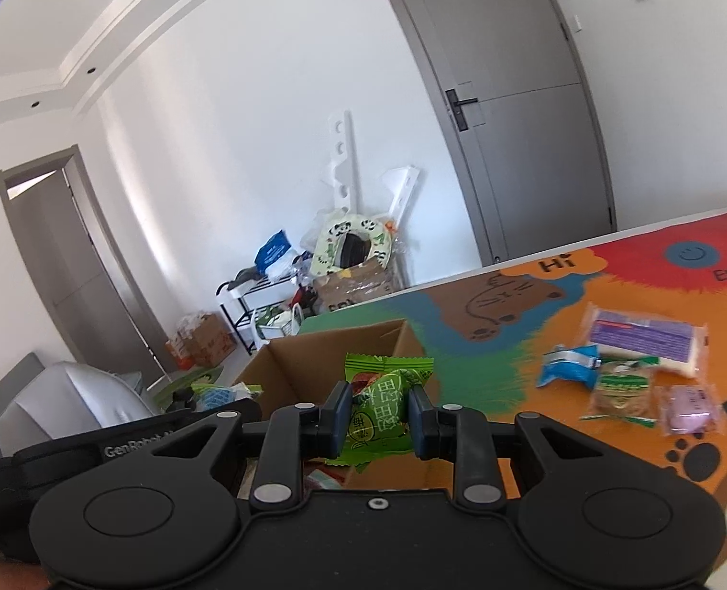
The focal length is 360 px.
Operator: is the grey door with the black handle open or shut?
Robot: the grey door with the black handle is shut.
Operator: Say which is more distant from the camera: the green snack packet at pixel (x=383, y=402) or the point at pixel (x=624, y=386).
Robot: the point at pixel (x=624, y=386)
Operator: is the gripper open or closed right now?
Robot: it's closed around a green packet.
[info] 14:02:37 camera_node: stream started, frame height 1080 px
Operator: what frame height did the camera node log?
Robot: it logged a frame height of 1080 px.
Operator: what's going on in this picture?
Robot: a black gripper is holding a green packet in front of a cardboard box, with more packets lying on a colourful painted surface and grey doors in the background.
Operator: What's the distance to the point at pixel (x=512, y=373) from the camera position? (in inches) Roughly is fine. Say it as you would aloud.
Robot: thirteen inches
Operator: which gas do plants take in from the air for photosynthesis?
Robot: plants take in carbon dioxide for photosynthesis.
